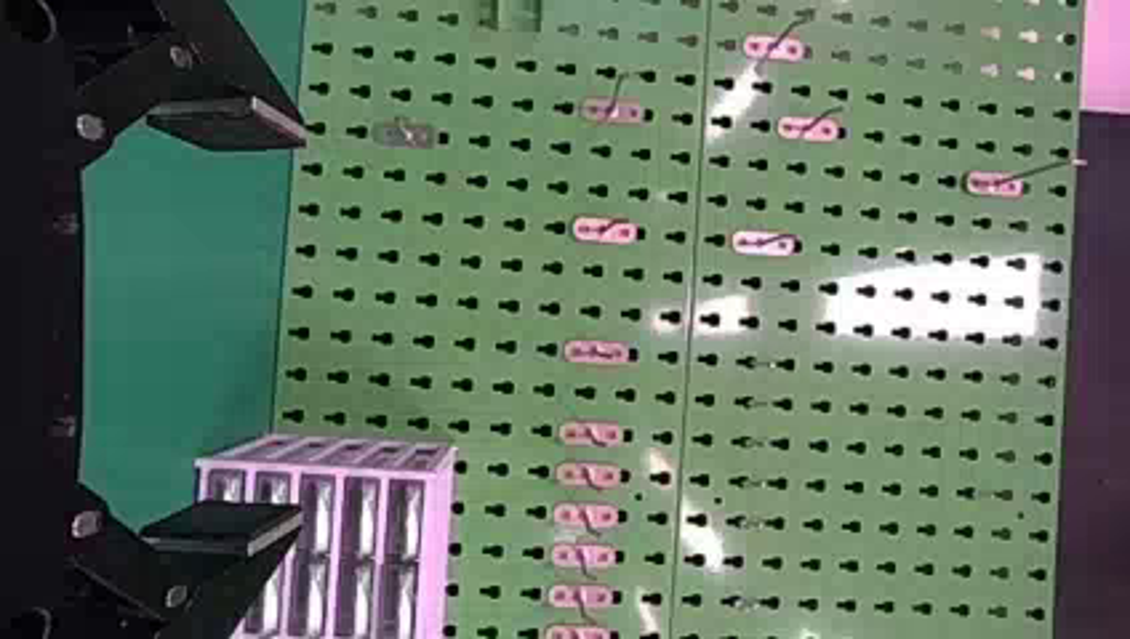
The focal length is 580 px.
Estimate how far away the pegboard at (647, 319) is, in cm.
72.0
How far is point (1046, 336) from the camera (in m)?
0.722
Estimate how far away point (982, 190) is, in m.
0.721
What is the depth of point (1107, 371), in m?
0.793
